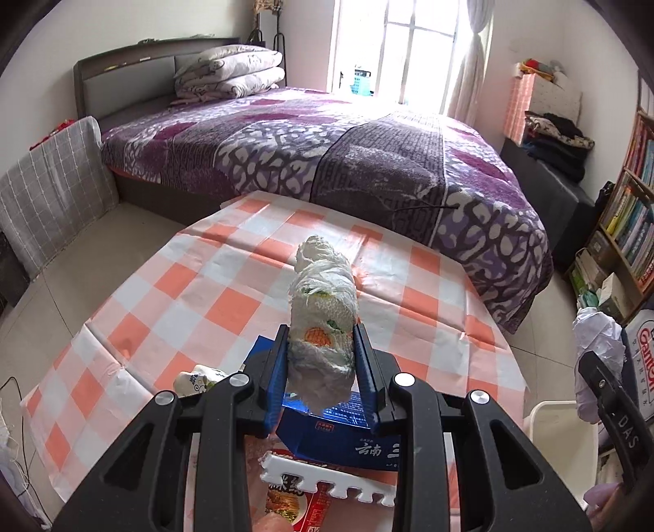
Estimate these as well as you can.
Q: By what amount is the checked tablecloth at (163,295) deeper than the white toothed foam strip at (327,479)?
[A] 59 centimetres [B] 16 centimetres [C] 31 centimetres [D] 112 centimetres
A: B
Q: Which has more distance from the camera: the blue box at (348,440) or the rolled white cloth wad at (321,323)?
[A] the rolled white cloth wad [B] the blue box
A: B
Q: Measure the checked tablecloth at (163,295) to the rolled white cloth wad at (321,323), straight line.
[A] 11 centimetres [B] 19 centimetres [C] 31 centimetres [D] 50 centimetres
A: C
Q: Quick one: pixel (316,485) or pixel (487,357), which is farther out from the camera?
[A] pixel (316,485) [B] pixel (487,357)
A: B
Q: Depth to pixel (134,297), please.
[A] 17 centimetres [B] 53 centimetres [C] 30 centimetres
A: C
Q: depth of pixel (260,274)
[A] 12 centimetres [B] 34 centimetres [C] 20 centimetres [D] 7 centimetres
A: B
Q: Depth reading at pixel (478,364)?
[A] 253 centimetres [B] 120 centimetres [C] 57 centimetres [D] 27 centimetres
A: D
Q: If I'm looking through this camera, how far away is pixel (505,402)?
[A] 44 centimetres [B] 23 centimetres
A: B
